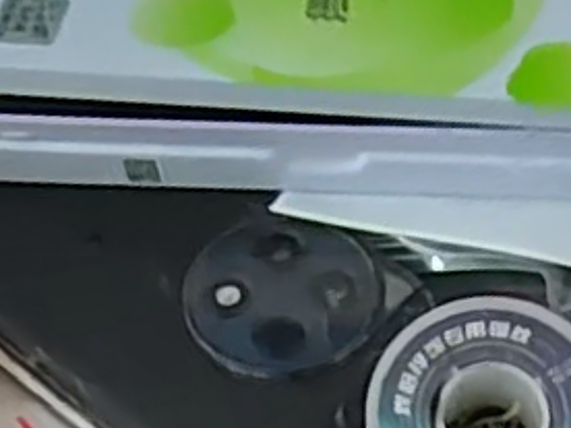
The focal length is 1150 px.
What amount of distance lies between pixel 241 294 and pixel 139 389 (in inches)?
1.25

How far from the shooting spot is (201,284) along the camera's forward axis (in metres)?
0.271

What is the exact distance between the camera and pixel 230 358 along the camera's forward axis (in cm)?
25.8

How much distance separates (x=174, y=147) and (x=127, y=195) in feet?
0.062

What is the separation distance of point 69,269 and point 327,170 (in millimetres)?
66

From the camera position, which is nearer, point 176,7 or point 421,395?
point 421,395

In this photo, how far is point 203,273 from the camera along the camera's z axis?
27.3 centimetres

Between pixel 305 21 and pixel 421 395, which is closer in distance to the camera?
pixel 421 395

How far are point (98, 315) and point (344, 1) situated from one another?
9.8 cm

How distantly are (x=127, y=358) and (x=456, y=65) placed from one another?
103 millimetres

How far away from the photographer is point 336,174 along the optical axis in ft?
0.925

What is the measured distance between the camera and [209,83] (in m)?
0.270

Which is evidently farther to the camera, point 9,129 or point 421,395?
point 9,129

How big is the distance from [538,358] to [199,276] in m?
0.081

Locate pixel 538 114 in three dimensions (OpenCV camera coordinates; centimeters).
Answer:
(5.8, -2.3, 26.4)

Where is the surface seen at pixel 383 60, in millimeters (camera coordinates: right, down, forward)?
(24, -36, 277)

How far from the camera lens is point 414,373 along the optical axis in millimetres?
250

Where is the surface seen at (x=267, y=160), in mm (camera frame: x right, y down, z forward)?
(-4, -13, 284)

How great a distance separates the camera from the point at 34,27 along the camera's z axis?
28.4 cm

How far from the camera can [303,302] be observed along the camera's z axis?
10.48 inches

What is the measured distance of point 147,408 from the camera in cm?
25.3
